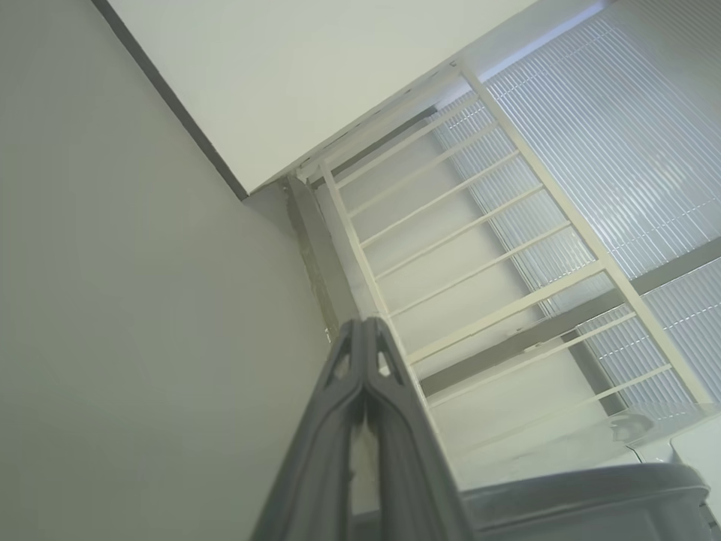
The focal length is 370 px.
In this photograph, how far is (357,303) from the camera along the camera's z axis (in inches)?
52.95

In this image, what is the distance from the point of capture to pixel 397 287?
1262 millimetres

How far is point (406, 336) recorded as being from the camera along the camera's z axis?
1212 mm

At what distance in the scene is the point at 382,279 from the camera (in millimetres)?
1295

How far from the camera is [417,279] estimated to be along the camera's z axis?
4.050ft

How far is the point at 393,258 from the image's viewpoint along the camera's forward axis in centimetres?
129.5
